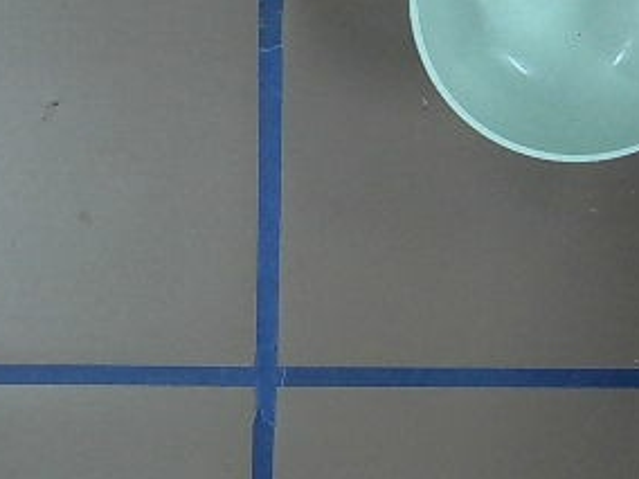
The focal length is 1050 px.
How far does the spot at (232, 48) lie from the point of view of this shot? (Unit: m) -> Around 0.446 meters.
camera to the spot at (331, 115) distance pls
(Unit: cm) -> Around 45.8 centimeters.
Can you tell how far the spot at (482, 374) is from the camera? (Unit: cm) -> Around 50.4 centimeters.
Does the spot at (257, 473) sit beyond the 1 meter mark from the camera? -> No.
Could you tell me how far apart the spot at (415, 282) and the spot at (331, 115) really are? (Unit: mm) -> Around 88 millimeters.
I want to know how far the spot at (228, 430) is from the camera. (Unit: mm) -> Around 509 millimeters.
